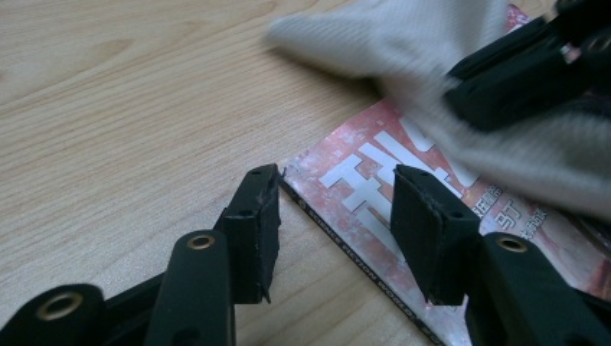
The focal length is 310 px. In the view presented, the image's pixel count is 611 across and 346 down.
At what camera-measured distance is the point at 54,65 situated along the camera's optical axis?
0.132 meters

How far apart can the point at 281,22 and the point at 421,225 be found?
126 millimetres

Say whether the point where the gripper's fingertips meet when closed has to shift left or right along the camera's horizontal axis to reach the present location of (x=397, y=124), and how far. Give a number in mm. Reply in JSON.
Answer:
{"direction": "right", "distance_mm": 30}

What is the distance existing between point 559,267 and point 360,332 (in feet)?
0.235

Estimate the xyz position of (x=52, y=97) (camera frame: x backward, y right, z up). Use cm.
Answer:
(-12.3, -10.0, 3.0)

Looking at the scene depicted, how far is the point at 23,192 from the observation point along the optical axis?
0.334 feet

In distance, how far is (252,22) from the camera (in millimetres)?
169

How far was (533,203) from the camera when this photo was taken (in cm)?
12.3

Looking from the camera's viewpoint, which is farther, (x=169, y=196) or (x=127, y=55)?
(x=127, y=55)

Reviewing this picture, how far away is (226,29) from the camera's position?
0.162 metres

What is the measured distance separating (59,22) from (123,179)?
0.316ft

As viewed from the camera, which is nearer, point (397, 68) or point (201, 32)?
point (397, 68)

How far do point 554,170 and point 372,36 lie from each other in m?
0.091

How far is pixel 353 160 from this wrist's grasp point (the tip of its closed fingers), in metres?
0.018

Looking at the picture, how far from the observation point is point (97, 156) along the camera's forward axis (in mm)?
113

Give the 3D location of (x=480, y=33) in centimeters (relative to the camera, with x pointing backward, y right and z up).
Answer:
(-15.6, 8.8, 7.0)

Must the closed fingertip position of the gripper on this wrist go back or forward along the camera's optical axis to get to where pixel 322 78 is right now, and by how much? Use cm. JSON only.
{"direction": "forward", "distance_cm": 4.0}

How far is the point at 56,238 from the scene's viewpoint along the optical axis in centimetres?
9.6

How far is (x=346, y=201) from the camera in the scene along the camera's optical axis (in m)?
0.113

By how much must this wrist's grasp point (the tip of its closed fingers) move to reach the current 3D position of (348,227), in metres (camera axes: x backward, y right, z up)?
(0.006, 0.005, -0.011)

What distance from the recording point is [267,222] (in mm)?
80

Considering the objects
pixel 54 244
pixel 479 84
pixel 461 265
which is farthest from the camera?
pixel 479 84

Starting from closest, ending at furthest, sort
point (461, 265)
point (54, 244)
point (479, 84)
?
point (461, 265)
point (54, 244)
point (479, 84)

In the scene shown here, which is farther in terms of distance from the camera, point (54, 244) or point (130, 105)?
point (130, 105)

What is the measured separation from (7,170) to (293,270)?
0.102 meters

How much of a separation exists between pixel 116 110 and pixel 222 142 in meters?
0.045

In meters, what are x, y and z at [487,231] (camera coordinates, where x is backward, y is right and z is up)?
(-0.103, 0.060, -0.019)
